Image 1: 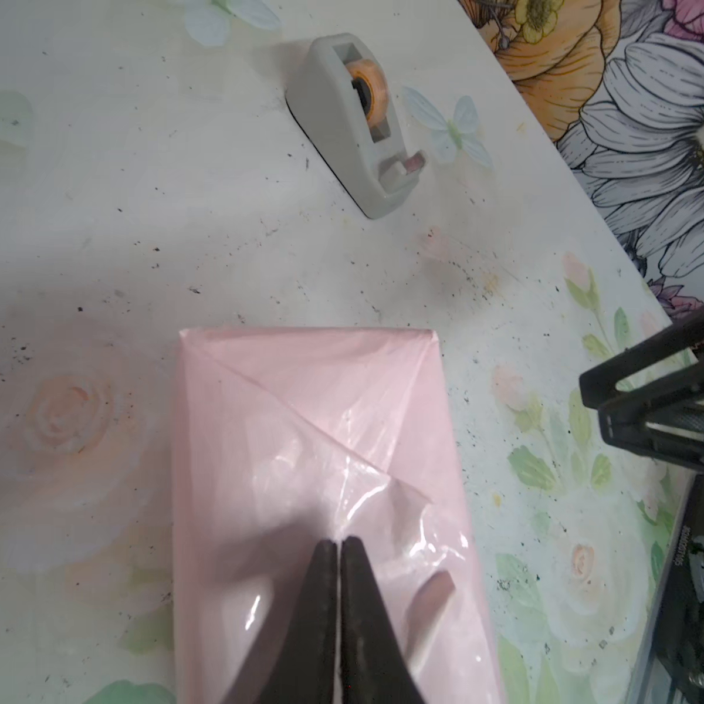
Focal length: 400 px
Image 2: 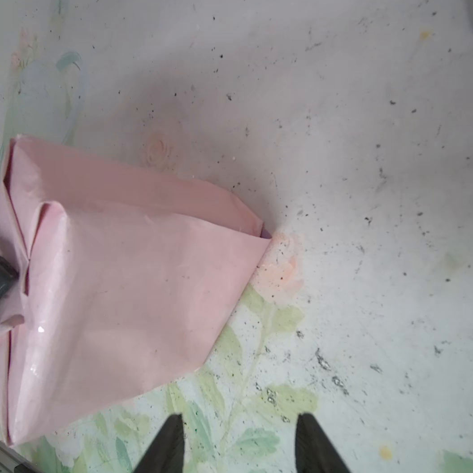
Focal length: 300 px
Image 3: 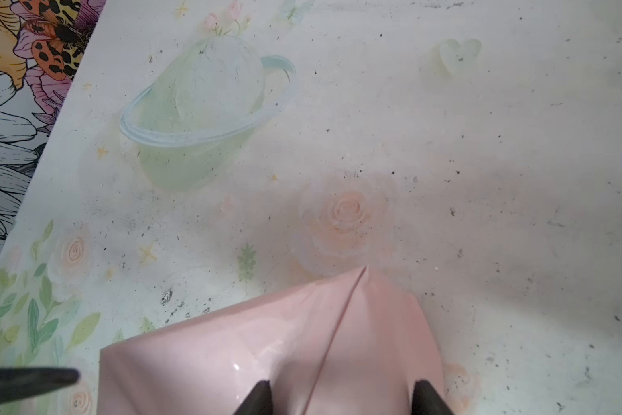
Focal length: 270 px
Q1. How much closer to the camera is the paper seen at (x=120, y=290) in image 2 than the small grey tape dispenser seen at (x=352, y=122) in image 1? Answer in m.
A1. 0.135 metres.

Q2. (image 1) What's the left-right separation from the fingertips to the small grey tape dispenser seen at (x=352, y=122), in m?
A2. 0.013 metres to the right.

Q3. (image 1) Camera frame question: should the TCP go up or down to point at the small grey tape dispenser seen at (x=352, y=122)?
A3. Up.

